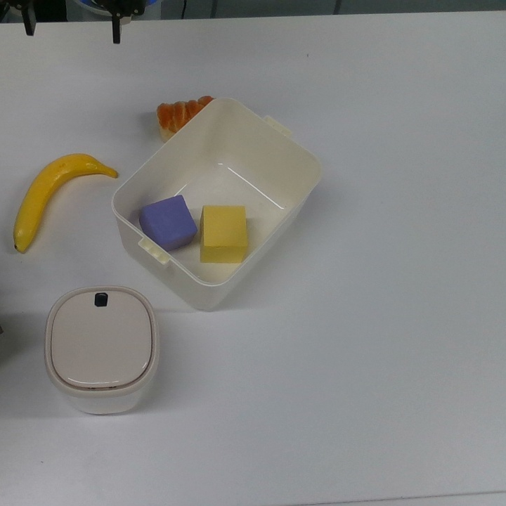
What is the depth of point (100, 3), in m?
0.61
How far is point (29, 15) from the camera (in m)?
0.65
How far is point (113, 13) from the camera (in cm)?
62.9
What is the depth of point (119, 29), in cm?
65.6
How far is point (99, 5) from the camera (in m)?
0.62
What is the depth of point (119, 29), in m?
0.66
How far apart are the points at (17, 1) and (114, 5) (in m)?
0.10
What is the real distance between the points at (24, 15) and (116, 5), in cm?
9.9
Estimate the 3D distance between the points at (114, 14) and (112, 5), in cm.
1.1
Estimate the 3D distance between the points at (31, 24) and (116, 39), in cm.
9.1
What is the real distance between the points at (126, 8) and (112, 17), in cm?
1.8
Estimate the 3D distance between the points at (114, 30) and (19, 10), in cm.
9.9
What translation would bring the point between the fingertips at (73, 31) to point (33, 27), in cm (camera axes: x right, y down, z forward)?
-4.2, -0.3, -0.5
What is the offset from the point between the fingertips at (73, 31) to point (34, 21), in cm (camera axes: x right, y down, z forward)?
-4.2, -1.0, -0.3
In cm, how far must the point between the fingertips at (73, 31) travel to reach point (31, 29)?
4.4
